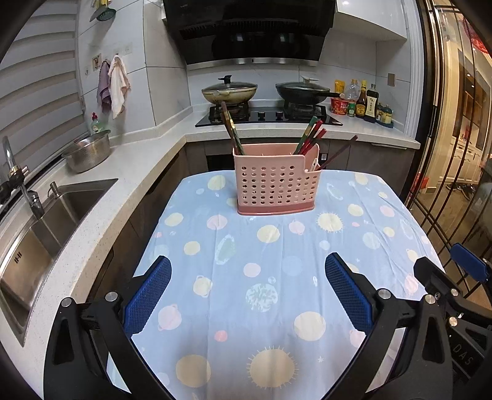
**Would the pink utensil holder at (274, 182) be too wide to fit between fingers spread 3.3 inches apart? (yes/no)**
Yes.

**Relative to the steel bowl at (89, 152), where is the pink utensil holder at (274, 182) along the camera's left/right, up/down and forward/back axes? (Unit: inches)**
Right by 28.2 inches / down by 6.5 inches / back by 7.7 inches.

